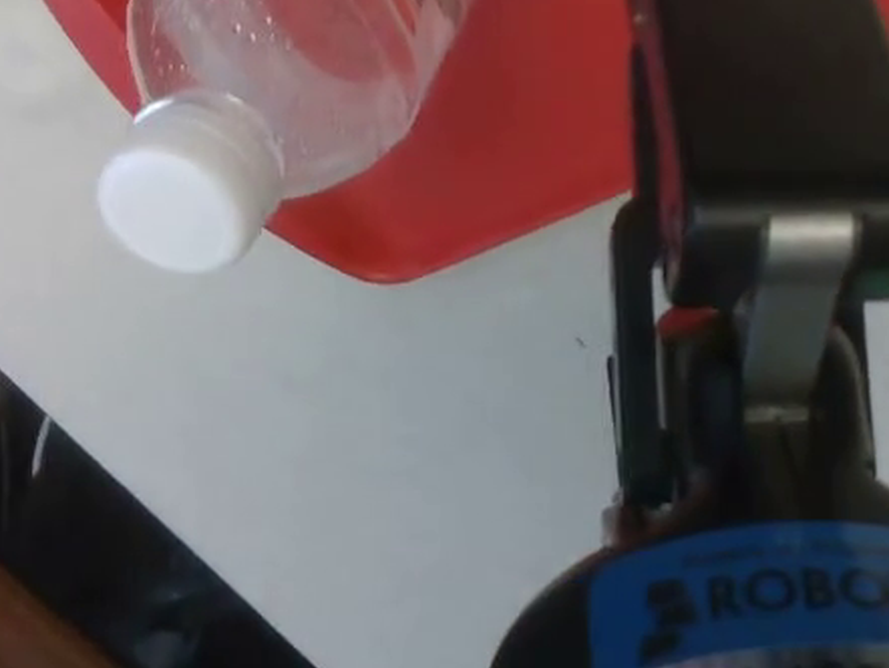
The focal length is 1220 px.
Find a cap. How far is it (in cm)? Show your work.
Pixel: (190, 190)
Opposite edges: (146, 258), (243, 103)
Size in the image = √((243 - 146)² + (258 - 103)²) = 183 px
Real size ≈ 3.7 cm
Distance = focal length · real size / size in the image = 1220 · 3.7 / 183 = 24.7 cm
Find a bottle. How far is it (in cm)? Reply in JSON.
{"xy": [292, 33], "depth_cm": 26.4}
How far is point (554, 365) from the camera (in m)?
0.560
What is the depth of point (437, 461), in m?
0.616
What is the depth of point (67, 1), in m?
0.451
